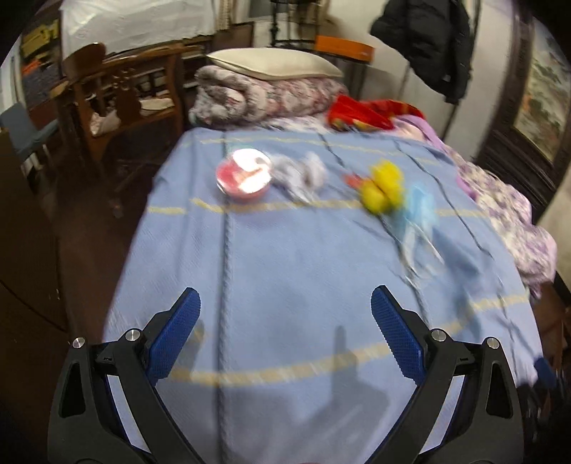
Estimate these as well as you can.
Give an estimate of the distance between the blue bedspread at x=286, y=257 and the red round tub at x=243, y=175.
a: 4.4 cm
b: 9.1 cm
b

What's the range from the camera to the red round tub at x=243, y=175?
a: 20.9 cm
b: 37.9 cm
a

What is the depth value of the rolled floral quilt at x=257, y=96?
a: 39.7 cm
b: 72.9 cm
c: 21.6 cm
b

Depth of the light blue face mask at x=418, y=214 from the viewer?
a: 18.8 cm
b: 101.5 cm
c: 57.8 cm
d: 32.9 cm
a

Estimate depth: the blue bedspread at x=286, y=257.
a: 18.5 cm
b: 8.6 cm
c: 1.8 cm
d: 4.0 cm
a

